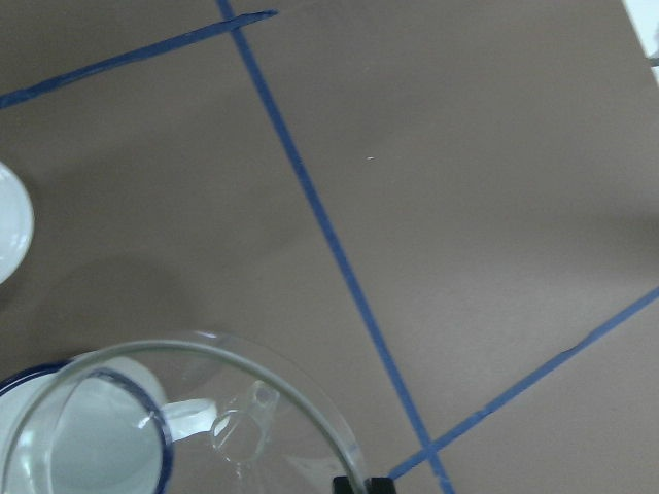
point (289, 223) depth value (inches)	14.9
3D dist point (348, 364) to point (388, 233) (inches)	4.4
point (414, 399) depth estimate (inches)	15.2
